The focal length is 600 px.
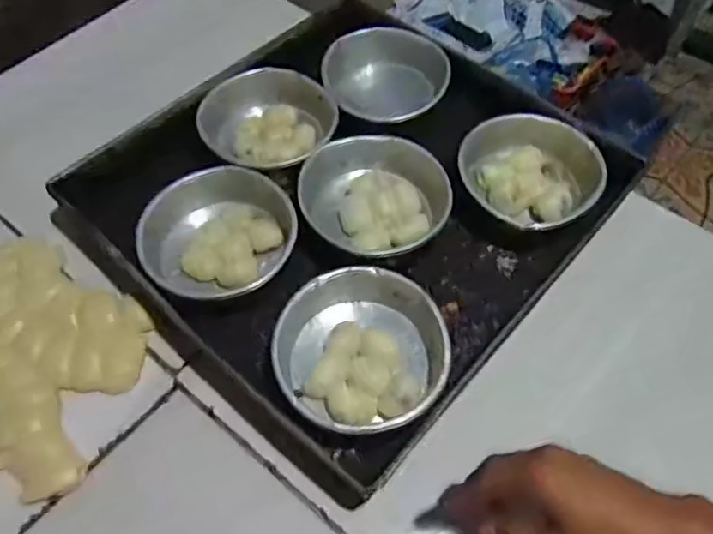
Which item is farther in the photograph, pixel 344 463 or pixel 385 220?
pixel 385 220

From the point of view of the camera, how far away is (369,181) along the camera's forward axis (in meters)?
0.66

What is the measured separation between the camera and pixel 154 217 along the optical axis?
0.60 m

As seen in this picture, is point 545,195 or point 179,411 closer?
point 179,411

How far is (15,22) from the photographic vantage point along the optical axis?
3.612 ft

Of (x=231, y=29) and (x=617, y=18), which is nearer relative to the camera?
(x=231, y=29)

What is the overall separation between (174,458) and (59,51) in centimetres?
59.0

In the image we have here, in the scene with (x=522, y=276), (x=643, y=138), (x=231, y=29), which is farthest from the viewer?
(x=643, y=138)

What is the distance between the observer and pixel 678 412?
2.371ft

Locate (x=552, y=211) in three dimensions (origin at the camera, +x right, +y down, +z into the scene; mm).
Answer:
(215, -61, 656)

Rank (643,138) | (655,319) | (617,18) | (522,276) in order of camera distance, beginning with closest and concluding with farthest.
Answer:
1. (522,276)
2. (655,319)
3. (643,138)
4. (617,18)

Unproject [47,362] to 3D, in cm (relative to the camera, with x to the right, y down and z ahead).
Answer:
(-28.9, 8.9, 56.5)

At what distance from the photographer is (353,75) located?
30.29 inches

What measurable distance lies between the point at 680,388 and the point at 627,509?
41.9cm

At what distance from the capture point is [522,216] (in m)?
0.67

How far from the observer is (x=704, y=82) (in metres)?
2.23

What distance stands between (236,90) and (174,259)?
0.24m

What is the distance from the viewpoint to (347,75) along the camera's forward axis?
2.540 feet

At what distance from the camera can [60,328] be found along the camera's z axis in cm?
58.4

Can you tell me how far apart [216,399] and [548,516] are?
0.31 metres

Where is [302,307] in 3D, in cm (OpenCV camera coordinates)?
(-5.3, 4.0, 59.5)

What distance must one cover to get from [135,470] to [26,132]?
0.49 meters

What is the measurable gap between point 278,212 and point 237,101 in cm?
16.9
